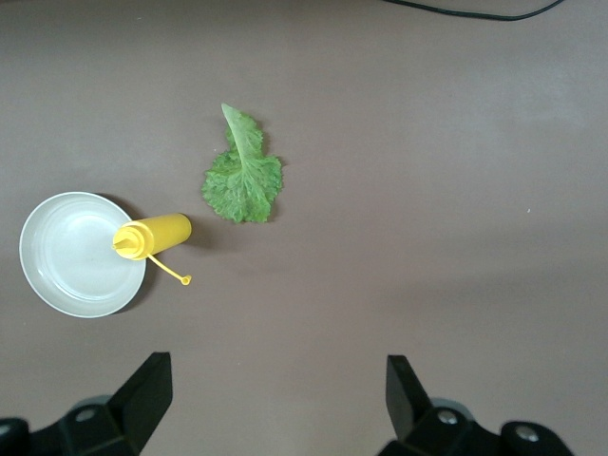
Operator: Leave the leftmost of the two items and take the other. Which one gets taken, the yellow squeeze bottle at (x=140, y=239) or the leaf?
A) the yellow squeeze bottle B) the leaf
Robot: B
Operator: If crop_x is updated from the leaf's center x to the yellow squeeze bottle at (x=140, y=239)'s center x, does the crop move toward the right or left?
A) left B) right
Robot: A
